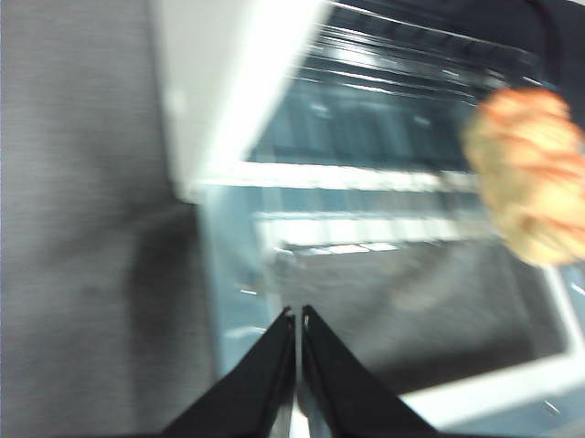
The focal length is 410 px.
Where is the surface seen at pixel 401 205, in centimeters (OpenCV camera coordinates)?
(7.6, -1.0, 31.0)

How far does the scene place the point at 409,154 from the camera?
327mm

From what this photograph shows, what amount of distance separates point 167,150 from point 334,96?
13.2cm

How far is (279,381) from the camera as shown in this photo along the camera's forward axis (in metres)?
0.081

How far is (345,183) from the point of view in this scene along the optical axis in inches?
11.46

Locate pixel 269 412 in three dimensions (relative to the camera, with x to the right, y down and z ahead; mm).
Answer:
(-5, 33, 71)

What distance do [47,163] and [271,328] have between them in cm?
20.4

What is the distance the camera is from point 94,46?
11.10 inches

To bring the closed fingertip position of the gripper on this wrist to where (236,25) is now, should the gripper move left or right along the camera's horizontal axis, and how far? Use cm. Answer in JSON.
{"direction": "left", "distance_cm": 2.1}

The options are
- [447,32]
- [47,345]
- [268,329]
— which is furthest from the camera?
[447,32]

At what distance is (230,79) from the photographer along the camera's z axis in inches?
5.83

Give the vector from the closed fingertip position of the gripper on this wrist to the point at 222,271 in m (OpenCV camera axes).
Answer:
(-0.042, 0.002, 0.095)

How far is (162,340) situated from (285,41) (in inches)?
6.78

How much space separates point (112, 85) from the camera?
0.906ft

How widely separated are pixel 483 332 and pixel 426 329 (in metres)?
0.054

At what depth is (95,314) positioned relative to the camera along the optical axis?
22.0cm

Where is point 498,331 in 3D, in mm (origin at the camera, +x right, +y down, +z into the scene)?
(158, 89, 330)

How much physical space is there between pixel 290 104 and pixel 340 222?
94 millimetres

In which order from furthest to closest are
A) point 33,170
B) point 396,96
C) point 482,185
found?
point 396,96 > point 482,185 > point 33,170

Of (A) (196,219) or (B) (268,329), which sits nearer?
(B) (268,329)

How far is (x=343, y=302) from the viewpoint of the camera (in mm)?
284

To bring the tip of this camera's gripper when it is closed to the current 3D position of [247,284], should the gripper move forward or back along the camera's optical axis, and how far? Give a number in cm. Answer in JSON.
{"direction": "forward", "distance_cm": 9.8}

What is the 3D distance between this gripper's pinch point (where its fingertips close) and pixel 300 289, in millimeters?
143

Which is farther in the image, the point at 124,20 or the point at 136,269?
the point at 124,20

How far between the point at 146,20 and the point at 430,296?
29.6cm

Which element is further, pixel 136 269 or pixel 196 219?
pixel 196 219

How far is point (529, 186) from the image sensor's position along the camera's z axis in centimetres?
23.6
